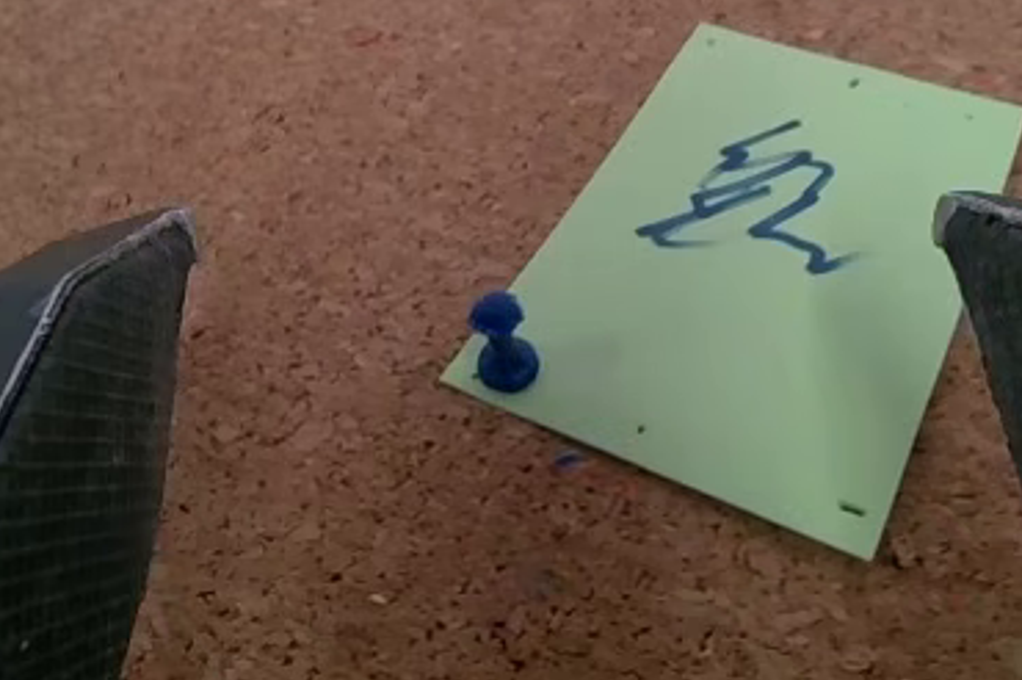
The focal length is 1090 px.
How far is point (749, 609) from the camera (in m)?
0.110
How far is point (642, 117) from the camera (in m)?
0.161
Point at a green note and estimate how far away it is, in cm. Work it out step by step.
Location: (738, 275)
Opposite edges: (586, 188), (952, 337)
Size in the image = √((952 - 586)² + (337 - 188)²) = 395 px
True size ≈ 5.0 cm
Distance from the camera = focal length · true size / size in the image = 1090 · 5.0 / 395 = 13.8 cm
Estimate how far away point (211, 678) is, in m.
0.111
